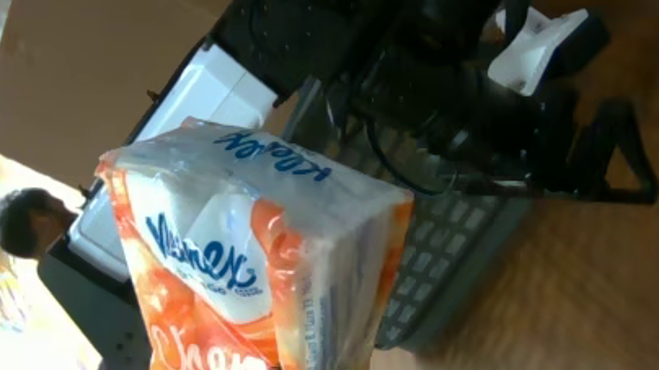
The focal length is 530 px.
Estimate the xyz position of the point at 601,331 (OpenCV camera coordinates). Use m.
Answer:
(0.209, 0.113, 0.410)

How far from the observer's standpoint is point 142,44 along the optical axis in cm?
85.5

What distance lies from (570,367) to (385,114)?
0.872ft

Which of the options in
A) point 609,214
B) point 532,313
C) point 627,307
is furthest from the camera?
point 532,313

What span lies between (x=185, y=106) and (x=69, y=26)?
26.15 inches

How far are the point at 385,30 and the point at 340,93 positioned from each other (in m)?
0.043

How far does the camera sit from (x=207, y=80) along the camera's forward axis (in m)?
0.303

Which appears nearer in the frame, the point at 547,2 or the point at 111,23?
the point at 547,2

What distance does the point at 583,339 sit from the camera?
1.388 feet

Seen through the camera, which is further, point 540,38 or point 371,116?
point 540,38

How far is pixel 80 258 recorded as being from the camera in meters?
0.358

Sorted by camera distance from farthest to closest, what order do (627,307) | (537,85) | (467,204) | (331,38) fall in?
1. (467,204)
2. (627,307)
3. (537,85)
4. (331,38)

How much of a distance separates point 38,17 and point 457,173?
77.5 cm

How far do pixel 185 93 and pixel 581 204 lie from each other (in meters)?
0.376

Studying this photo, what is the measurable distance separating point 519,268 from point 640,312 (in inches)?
6.11

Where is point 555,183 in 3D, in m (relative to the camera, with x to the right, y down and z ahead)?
(0.135, -0.001, 0.322)

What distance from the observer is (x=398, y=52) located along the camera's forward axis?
0.304 meters

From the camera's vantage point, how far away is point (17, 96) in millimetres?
891

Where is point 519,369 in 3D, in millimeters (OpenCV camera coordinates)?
(170, 165, 474)

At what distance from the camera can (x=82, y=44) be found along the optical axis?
2.803 feet

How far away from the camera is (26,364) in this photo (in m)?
3.251

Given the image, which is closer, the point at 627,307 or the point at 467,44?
the point at 467,44

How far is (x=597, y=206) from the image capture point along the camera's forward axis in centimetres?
47.5
